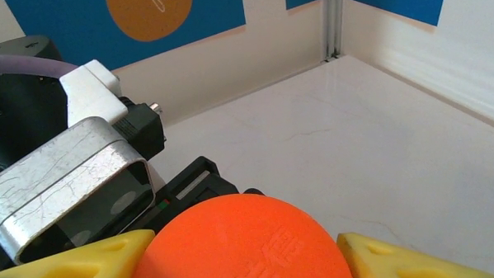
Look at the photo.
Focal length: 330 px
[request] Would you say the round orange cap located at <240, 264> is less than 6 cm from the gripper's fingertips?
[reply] yes
